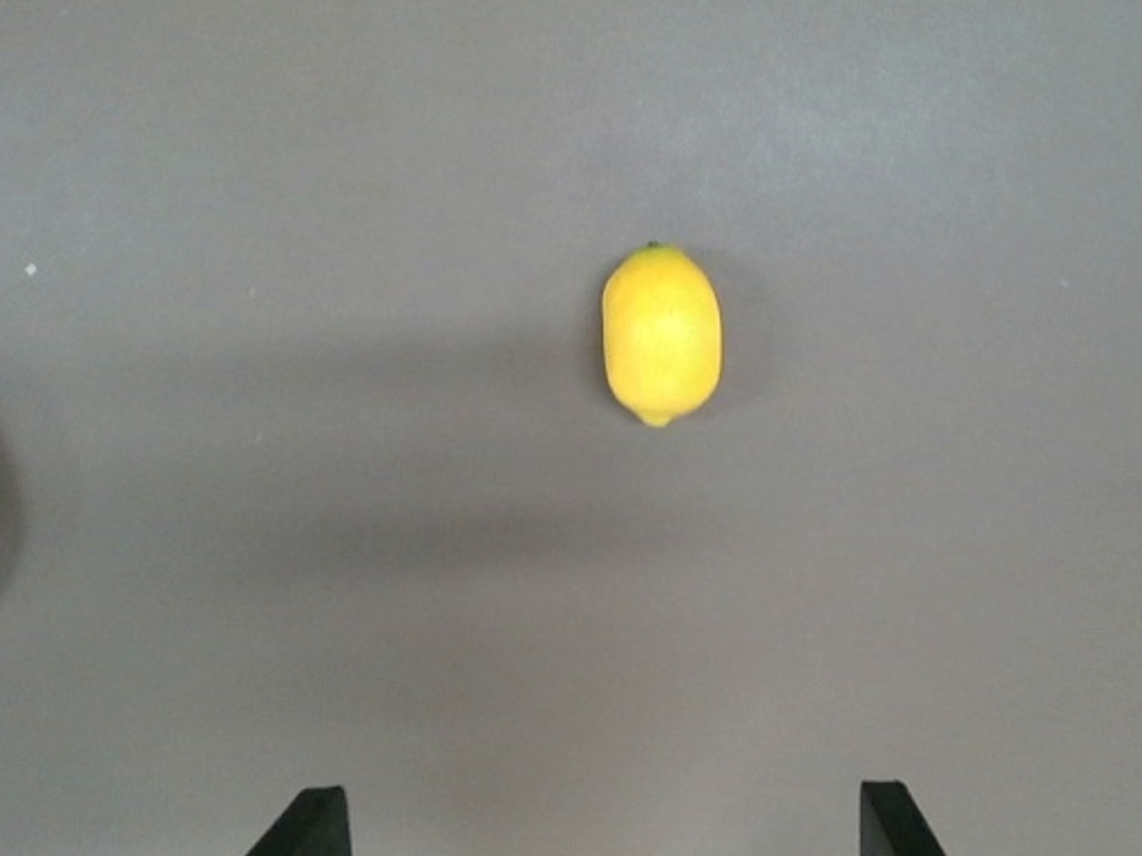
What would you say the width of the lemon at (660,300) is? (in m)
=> The lemon at (660,300): about 0.058 metres.
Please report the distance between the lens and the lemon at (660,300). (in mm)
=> Estimated at 417 millimetres.
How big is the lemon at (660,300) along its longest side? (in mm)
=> Probably 89 millimetres.
